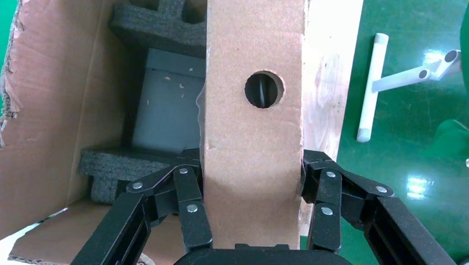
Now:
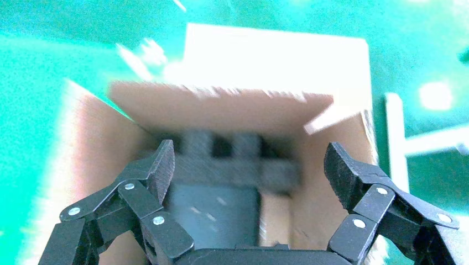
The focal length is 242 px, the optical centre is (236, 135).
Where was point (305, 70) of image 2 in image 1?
out of view
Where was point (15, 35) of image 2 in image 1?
out of view
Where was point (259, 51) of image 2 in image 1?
out of view
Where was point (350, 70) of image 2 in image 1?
out of view
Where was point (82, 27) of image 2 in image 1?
out of view
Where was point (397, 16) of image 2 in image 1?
out of view
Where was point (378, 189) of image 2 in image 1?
on the gripper
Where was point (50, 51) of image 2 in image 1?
out of view
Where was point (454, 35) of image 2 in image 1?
out of view
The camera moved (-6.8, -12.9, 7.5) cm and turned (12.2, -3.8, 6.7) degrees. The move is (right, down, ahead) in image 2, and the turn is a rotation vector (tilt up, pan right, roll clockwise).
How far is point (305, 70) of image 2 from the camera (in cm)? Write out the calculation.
Same point in image 1: out of view, so can't triangulate
Depth ≈ 46.1 cm
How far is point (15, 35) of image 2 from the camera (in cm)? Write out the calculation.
Same point in image 1: out of view, so can't triangulate
Depth ≈ 44.7 cm
